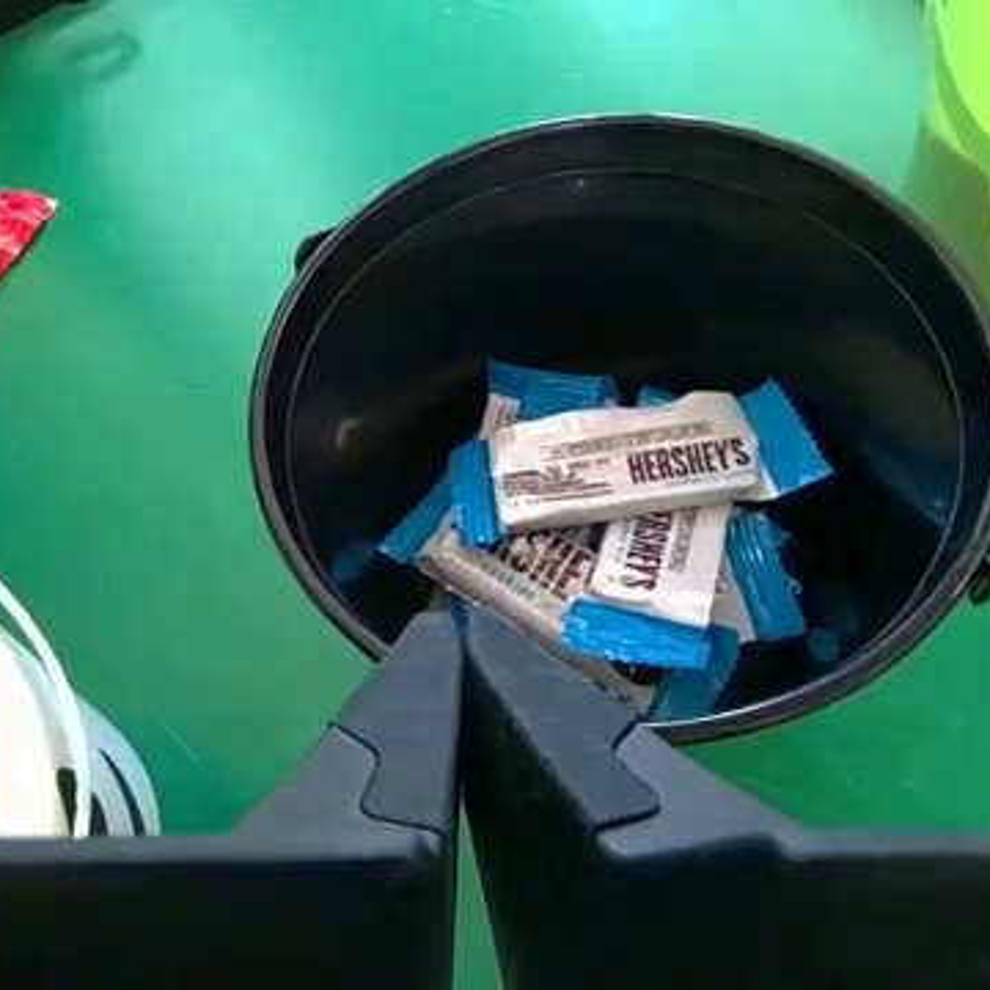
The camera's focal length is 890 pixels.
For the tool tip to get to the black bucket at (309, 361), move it 27 mm left, 13 mm up and 112 mm forward.
